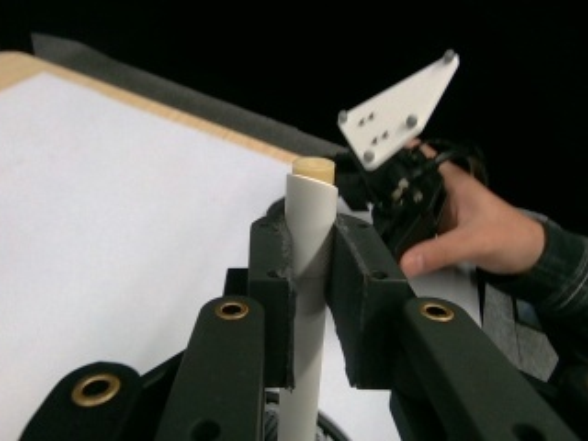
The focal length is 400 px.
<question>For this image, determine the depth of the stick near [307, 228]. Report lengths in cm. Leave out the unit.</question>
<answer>9.8</answer>
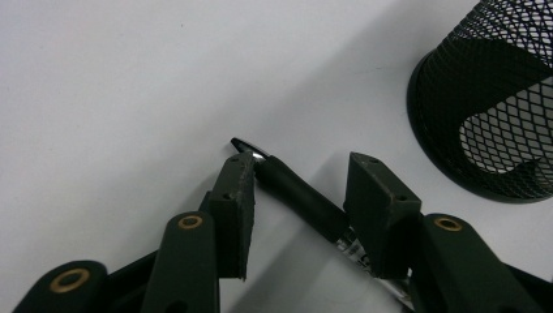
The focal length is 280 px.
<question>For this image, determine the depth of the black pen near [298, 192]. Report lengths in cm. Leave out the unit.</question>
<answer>10.4</answer>
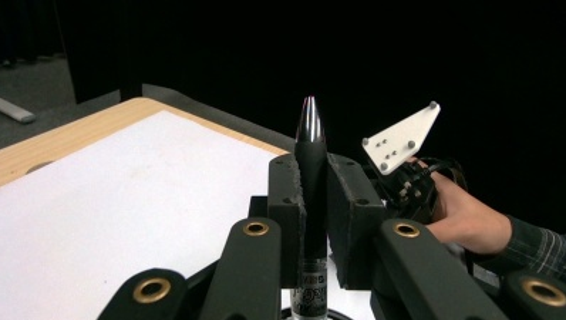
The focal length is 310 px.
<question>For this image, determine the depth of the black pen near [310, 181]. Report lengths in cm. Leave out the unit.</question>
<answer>10.3</answer>
